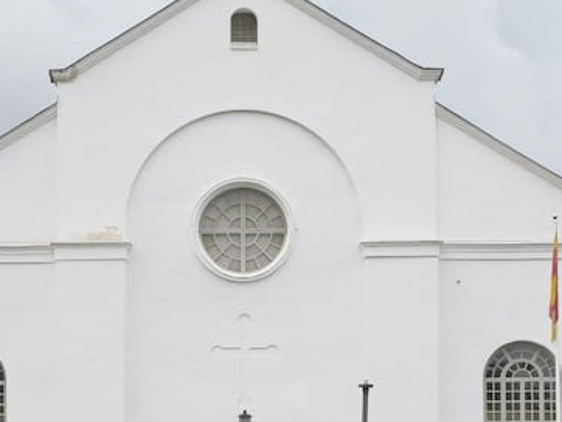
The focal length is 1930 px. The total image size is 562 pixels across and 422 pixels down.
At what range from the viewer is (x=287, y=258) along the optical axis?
4035 cm

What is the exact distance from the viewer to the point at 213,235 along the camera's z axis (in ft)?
134

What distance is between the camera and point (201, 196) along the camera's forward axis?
40.5 m

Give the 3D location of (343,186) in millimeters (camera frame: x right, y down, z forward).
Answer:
(1319, -505, 40625)

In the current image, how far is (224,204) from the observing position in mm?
40891

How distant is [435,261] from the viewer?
131 ft

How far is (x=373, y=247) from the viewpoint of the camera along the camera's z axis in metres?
40.0

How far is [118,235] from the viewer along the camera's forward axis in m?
40.1

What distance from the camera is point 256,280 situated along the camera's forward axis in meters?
40.3

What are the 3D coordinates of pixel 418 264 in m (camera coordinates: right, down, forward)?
(2.84, 1.11, 40.00)

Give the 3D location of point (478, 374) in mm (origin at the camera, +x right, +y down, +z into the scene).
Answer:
(4102, 3395, 40179)

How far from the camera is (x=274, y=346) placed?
40.1 meters
